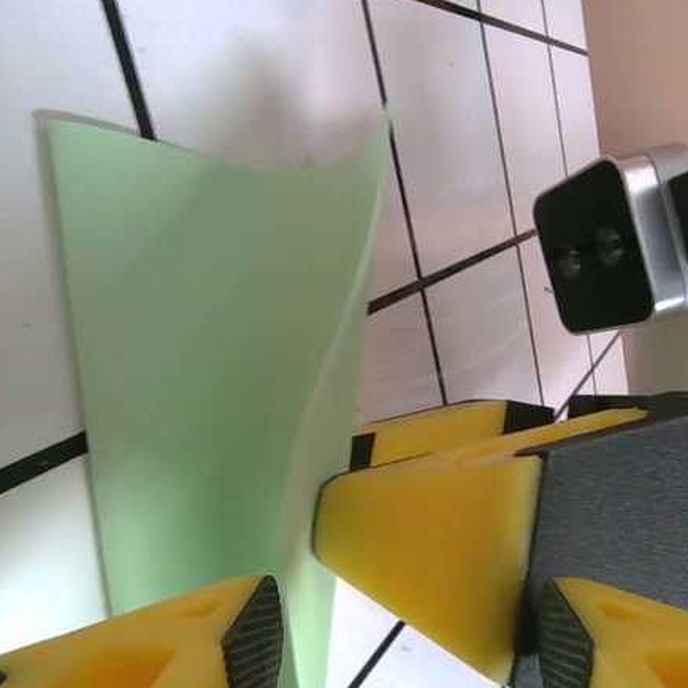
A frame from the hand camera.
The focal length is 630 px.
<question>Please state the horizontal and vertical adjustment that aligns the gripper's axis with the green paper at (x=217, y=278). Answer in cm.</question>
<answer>left: 4.4 cm / up: 2.9 cm</answer>
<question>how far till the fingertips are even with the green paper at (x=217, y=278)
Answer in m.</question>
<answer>~0.070 m</answer>
